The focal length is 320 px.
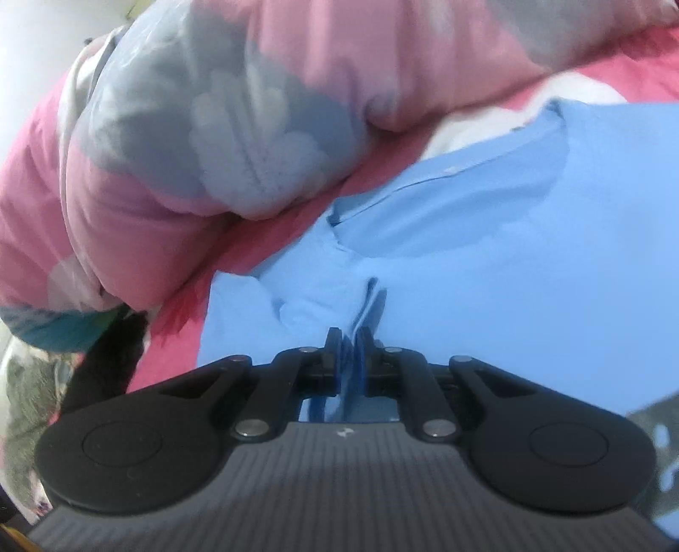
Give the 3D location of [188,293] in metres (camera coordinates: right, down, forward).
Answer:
(-0.188, 0.035, 0.350)

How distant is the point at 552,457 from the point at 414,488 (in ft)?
0.092

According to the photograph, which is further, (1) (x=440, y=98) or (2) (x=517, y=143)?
(1) (x=440, y=98)

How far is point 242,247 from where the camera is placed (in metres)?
0.326

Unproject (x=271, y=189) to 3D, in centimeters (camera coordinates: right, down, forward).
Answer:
(-6.0, -6.1, 25.3)

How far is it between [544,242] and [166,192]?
0.259 m

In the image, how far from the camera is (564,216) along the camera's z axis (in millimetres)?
136

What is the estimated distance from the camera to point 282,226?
11.89 inches

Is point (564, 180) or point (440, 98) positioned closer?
point (564, 180)

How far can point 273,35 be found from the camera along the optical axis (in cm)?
16.9

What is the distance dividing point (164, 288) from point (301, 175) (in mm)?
230

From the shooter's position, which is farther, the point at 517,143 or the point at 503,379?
the point at 517,143

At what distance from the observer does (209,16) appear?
0.153 m

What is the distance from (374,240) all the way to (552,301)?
0.117 m

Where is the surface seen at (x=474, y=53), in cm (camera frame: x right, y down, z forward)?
(10.7, -17.4, 20.4)

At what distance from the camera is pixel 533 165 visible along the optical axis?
165 mm

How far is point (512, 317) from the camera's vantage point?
11.5 centimetres

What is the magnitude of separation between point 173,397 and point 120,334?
437 mm

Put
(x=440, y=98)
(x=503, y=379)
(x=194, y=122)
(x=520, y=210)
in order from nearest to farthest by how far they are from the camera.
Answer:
(x=503, y=379), (x=520, y=210), (x=194, y=122), (x=440, y=98)

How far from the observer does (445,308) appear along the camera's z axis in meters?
0.143

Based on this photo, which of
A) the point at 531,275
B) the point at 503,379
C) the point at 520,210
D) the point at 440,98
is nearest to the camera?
the point at 503,379

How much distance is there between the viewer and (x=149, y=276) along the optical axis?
0.307 metres

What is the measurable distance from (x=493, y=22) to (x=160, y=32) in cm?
26.1
